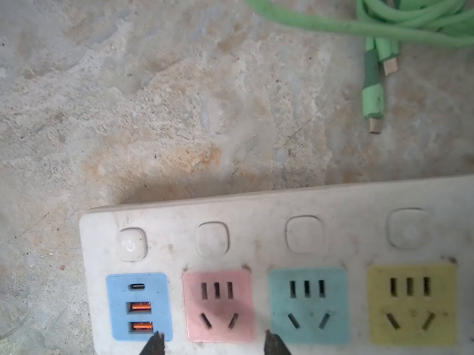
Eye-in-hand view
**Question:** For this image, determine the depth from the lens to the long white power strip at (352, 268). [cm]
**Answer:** ~10.9 cm

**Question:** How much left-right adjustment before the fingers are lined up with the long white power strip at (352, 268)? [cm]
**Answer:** right by 6.2 cm

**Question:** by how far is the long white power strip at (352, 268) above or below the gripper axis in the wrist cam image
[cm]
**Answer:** up by 1.7 cm

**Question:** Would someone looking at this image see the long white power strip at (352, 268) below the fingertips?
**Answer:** no

